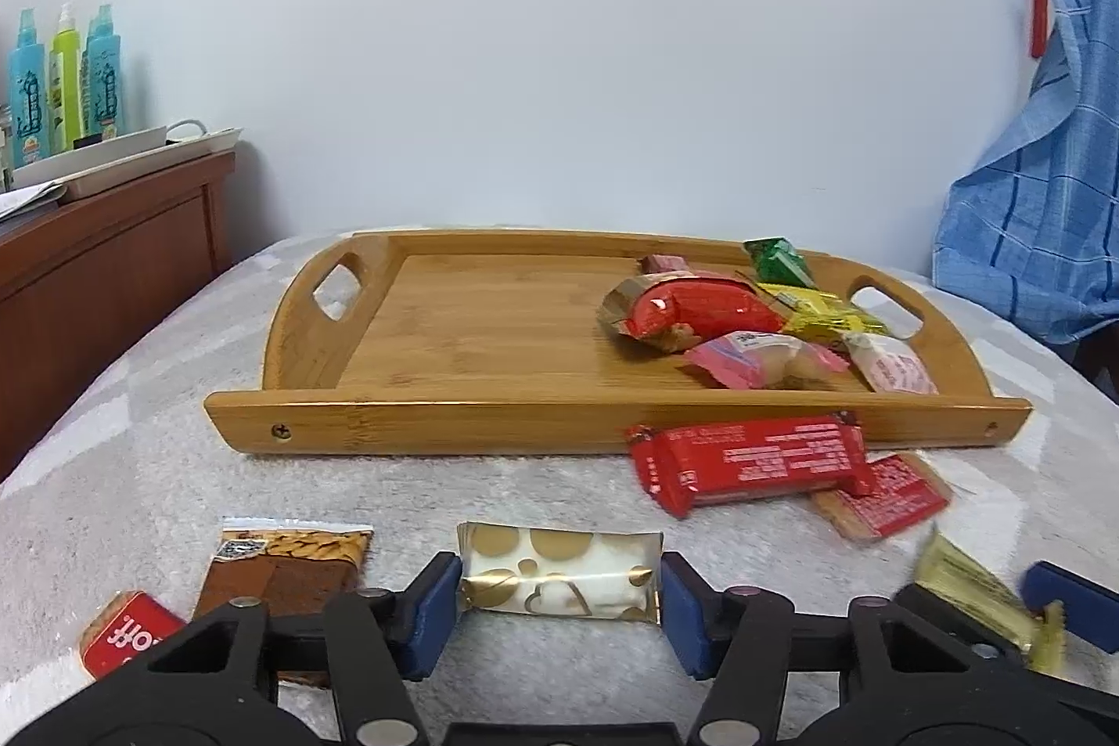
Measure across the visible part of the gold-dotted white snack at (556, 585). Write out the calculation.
Actual size ~ 2.3 cm
Opposite edges: (555, 617), (560, 529)
Size in the image = sqrt((560 - 555)**2 + (617 - 529)**2) = 88 px
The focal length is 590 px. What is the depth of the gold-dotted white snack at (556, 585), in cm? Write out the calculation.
Distance from the camera = focal length * actual size / size in the image = 590 * 2.3 / 88 = 15.4 cm
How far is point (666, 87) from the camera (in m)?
0.57
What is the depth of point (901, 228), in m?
0.67
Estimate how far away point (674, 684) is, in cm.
14.5
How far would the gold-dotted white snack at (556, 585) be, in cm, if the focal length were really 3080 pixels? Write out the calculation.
Distance from the camera = focal length * actual size / size in the image = 3080 * 2.3 / 88 = 80.5 cm
